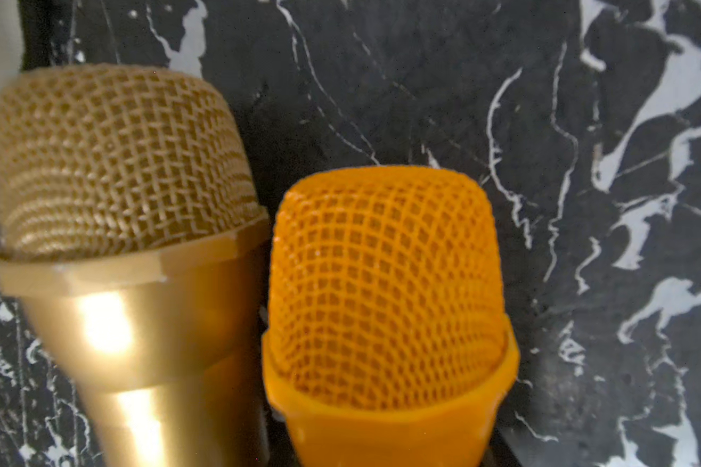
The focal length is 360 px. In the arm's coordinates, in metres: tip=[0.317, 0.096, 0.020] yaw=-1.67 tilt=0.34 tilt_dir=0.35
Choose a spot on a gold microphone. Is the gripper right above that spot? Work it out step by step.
Gold microphone: at (133, 222)
Spot straight below the gripper: (401, 403)
Gap right in the image ≈ -0.040 m
Gap up in the image ≈ 0.055 m
Image right, in the arm's axes = (cos(yaw), sin(yaw)) = (cos(-1.67), sin(-1.67)) = (-0.099, -0.995)
Image up, in the arm's axes = (-sin(yaw), cos(yaw)) = (0.995, -0.099)
Move = gap right · image right + gap up · image up = -0.040 · (-0.099, -0.995) + 0.055 · (0.995, -0.099) = (0.059, 0.034) m
New position = tip + move = (0.317, 0.096) + (0.059, 0.034) = (0.376, 0.130) m
Length of the move = √(0.059² + 0.034²) = 0.068 m
Lined up (within 0.02 m)? 0.068 ≥ 0.02, so no
